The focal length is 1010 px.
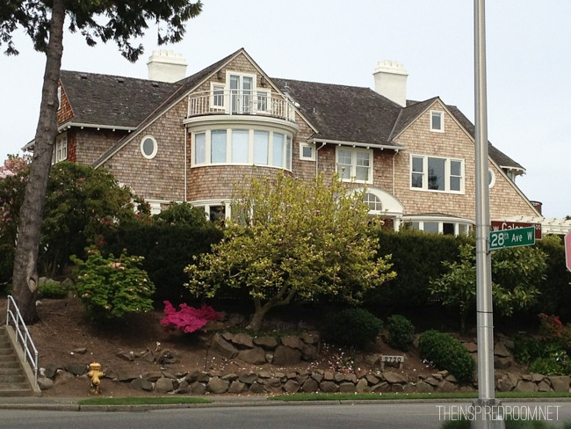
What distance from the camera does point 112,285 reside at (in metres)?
28.5

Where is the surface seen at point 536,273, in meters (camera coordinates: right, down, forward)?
(8.54, 2.02, 34.56)

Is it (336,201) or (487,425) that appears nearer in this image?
(487,425)

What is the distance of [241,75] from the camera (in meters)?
42.4

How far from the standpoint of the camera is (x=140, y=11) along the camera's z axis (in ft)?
98.1

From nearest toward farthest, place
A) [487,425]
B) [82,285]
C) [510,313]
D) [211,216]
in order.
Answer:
[487,425] < [82,285] < [510,313] < [211,216]

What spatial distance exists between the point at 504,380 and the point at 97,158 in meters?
18.8

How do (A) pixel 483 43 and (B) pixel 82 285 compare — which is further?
(B) pixel 82 285

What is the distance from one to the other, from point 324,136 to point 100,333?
687 inches

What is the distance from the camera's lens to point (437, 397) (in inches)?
1054

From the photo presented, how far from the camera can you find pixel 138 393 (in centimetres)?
2608

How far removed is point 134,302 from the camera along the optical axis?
1118 inches

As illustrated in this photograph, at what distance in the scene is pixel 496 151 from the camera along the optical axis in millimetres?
51094

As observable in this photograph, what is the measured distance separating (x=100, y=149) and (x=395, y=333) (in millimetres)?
15748

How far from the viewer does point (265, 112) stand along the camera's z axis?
135ft

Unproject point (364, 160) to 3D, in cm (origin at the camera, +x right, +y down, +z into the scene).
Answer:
(347, -239, 4484)

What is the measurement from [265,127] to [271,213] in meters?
10.3

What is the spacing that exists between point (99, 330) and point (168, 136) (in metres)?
13.7

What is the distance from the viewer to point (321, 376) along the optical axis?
28.5m

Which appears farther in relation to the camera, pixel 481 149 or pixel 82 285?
pixel 82 285

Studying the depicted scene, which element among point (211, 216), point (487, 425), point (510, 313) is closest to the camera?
point (487, 425)

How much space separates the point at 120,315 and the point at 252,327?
15.1 feet

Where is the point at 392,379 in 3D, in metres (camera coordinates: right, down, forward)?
(3.10, 4.78, 29.47)
